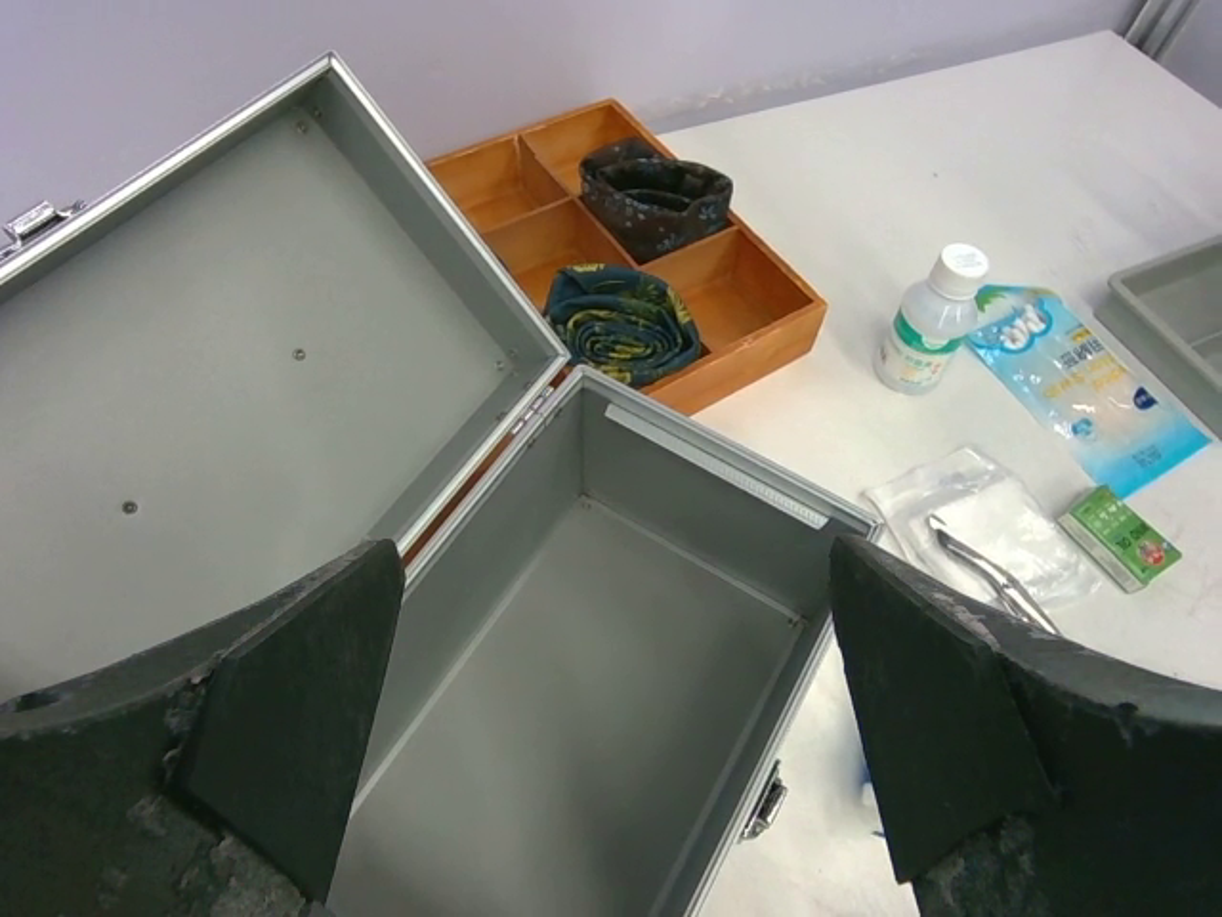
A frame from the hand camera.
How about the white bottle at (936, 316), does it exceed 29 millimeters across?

yes

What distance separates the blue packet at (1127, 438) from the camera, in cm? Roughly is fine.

48

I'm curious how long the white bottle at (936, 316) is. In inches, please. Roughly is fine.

4

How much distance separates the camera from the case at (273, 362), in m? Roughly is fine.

0.30

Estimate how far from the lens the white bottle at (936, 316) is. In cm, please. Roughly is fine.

45

